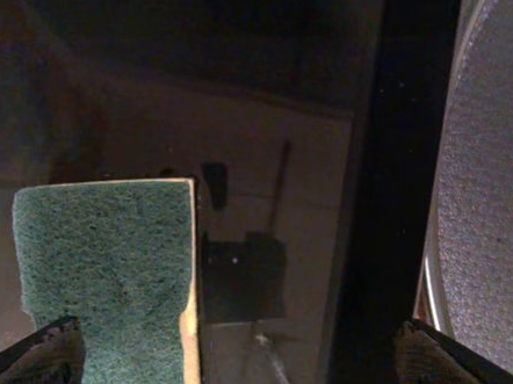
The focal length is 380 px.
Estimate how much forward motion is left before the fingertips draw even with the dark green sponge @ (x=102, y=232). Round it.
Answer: 3 cm.
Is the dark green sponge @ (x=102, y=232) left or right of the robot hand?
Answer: Left.
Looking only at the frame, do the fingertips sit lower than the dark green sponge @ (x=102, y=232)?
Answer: Yes.
